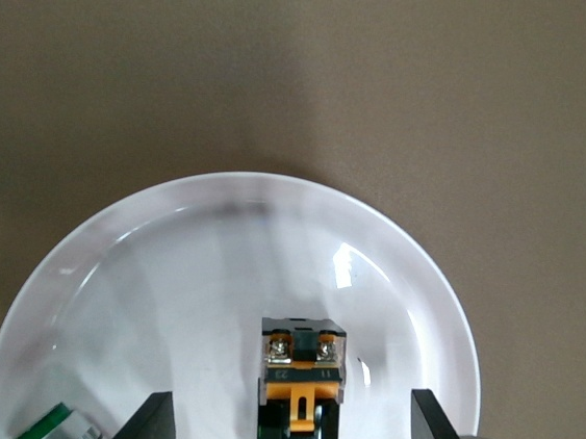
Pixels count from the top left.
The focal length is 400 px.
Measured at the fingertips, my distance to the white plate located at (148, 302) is 0.068 m.
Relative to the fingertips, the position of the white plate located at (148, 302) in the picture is higher.
